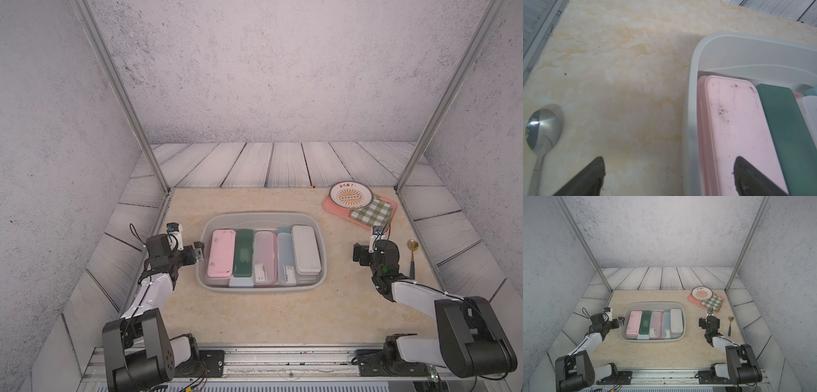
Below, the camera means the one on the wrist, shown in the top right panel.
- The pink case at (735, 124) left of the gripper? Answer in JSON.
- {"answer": false}
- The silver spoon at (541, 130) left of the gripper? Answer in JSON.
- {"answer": true}
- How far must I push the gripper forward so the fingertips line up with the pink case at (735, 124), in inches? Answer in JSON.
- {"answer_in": 2.2}
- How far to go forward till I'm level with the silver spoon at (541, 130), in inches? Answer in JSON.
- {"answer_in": 2.0}
